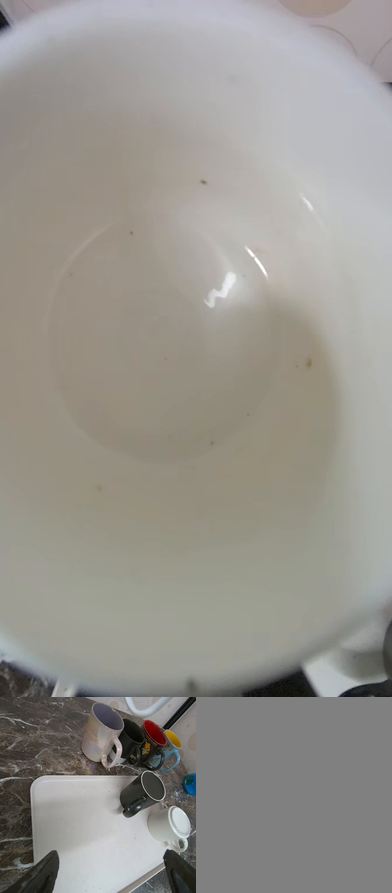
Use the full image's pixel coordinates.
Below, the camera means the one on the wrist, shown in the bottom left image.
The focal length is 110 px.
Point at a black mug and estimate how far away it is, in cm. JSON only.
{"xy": [142, 793], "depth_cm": 25.6}
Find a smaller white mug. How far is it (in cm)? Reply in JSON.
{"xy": [170, 823], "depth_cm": 27.6}
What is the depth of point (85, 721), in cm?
39.9
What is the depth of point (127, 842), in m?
0.288
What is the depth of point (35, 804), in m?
0.221
